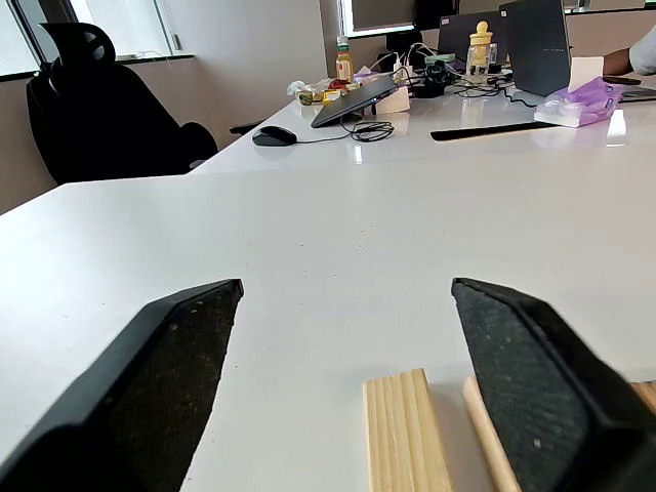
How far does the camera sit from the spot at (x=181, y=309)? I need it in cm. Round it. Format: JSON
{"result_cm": 7}

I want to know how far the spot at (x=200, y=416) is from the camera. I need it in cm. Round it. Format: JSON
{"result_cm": 7}

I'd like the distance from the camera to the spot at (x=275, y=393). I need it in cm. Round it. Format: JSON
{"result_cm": 18}

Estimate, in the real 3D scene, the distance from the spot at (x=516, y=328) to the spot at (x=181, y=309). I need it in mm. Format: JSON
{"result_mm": 72}

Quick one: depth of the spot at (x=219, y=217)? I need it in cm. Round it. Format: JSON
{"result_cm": 40}

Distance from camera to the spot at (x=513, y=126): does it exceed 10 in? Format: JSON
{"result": true}

